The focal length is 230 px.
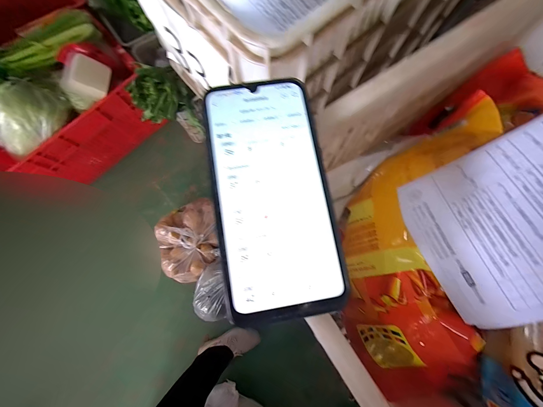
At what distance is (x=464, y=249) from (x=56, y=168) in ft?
3.89

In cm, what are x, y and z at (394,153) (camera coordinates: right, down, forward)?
(16.9, -6.8, 32.0)

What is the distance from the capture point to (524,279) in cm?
18.0

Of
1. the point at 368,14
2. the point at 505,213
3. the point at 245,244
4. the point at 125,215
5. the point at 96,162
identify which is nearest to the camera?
the point at 245,244

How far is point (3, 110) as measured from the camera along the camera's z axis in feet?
2.32

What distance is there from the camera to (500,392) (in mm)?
195

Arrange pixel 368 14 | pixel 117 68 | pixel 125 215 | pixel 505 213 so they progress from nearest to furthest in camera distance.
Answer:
pixel 505 213
pixel 368 14
pixel 117 68
pixel 125 215

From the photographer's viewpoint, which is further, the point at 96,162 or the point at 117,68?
the point at 96,162

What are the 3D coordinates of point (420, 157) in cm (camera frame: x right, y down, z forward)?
(17.4, -5.4, 27.2)

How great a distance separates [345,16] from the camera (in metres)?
0.22

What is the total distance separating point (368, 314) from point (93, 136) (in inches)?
42.36

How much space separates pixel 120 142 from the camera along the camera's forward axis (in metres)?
1.01

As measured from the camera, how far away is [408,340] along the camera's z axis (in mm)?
249

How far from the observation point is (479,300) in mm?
199

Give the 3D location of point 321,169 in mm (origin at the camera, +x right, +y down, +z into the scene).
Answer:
(33, -22, 154)

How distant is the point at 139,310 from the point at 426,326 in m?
1.27

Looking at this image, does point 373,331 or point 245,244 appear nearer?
point 245,244

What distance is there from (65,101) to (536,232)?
1181 mm

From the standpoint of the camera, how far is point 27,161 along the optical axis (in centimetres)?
76.5

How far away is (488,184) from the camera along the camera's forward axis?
0.687 ft

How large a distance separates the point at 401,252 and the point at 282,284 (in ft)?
0.58

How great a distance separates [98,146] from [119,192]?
13.19 inches
